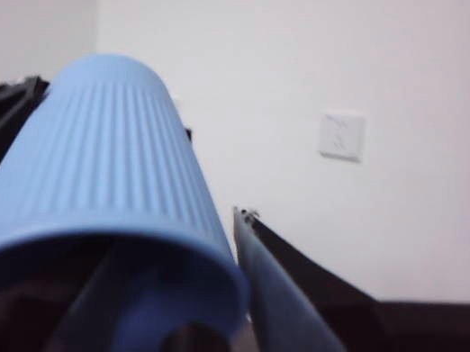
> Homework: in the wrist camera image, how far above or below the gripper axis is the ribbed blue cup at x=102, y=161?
Up: 34 millimetres
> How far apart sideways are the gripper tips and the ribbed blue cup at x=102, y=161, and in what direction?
Left: 21 millimetres
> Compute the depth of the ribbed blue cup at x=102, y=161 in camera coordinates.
94 millimetres
